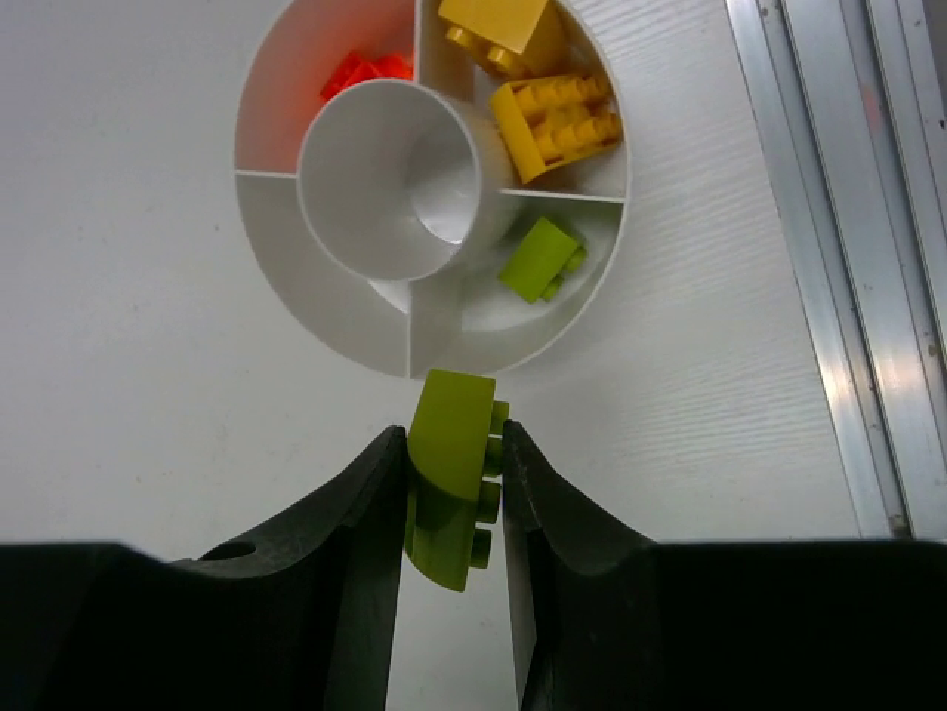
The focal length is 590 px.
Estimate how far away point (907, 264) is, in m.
0.265
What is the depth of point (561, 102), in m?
0.208
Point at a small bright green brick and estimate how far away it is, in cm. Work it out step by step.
Location: (548, 255)
Endpoints: (519, 294), (566, 233)
Size in the image = sqrt((566 - 519)**2 + (294 - 233)**2) = 77 px
Physical size ~ 3.1 cm
Depth = focal length * physical size / size in the image = 590 * 3.1 / 77 = 23.8 cm
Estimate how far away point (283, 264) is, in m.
0.241
